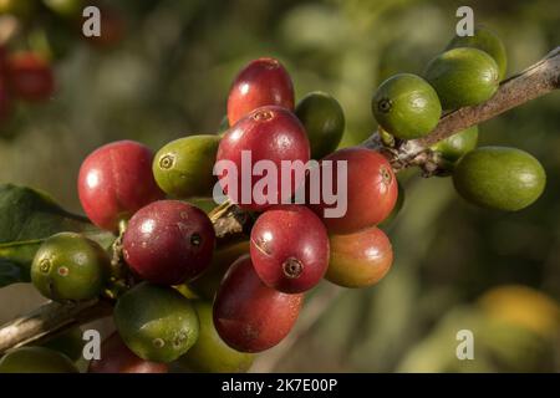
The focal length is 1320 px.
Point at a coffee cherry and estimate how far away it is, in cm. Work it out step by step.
Location: (266, 147)
Opposite edges: (240, 207), (284, 108)
Size in the image = sqrt((284 - 240)**2 + (207 - 108)**2) = 108 px
True size ~ 1.6 cm
Depth = focal length * true size / size in the image = 1320 * 1.6 / 108 = 19.6 cm
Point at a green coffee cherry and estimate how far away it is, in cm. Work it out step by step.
Location: (499, 178)
Opposite edges: (453, 174), (545, 182)
Size in the image = sqrt((545 - 453)**2 + (182 - 174)**2) = 92 px
True size ~ 1.5 cm
Depth = focal length * true size / size in the image = 1320 * 1.5 / 92 = 21.5 cm
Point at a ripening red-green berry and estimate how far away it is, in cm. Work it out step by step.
Location: (253, 310)
Opposite edges: (225, 275), (278, 342)
Size in the image = sqrt((278 - 225)**2 + (342 - 275)**2) = 85 px
True size ~ 1.3 cm
Depth = focal length * true size / size in the image = 1320 * 1.3 / 85 = 20.2 cm
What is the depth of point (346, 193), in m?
0.199
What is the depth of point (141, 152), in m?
0.223
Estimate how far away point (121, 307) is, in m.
0.203
